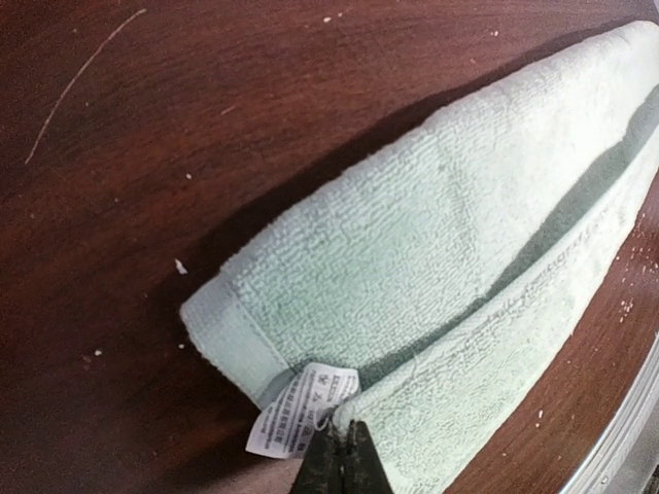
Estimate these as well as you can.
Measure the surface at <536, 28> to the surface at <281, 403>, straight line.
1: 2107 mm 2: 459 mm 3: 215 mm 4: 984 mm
3
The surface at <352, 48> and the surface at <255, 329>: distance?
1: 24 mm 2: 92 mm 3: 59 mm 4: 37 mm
2
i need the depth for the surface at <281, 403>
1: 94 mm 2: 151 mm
1
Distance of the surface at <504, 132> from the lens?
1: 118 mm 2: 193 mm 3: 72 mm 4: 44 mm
1
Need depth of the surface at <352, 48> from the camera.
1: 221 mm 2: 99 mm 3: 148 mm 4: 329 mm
2
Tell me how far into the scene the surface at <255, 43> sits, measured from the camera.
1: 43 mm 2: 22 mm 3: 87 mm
3
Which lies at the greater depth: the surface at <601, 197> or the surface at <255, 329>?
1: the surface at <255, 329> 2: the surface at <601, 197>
2
